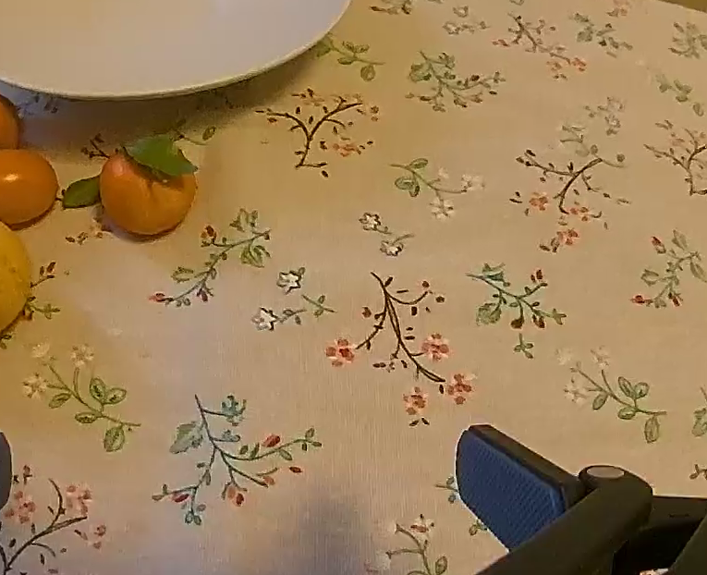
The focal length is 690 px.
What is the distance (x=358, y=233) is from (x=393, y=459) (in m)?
0.096

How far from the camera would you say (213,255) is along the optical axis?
0.266 m

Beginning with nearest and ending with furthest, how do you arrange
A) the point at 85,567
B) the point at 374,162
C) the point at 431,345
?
the point at 85,567 < the point at 431,345 < the point at 374,162

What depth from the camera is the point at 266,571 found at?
0.203 m

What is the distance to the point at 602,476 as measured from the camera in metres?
0.096

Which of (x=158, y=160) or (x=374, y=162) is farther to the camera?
(x=374, y=162)

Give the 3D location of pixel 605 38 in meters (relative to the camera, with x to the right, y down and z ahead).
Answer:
(0.161, -0.150, 0.386)

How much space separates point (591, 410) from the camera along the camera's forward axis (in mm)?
250

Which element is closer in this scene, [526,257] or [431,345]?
[431,345]

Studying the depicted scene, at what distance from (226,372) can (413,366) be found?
6.7 centimetres

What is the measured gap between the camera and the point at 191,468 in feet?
0.722

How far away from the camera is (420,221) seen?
11.34 inches

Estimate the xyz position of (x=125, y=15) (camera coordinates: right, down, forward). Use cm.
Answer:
(-12.0, -14.9, 33.8)

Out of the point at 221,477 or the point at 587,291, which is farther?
the point at 587,291

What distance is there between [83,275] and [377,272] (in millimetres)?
116

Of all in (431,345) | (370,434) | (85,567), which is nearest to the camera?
(85,567)

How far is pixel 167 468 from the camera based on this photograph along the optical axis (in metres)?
0.221

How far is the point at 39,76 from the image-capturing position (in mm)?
267

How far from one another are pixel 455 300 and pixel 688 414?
0.109 m

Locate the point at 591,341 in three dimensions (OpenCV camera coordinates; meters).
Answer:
(0.097, 0.022, 0.267)

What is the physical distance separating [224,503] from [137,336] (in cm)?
7.4

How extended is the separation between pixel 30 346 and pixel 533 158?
237mm

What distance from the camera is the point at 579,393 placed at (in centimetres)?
25.3
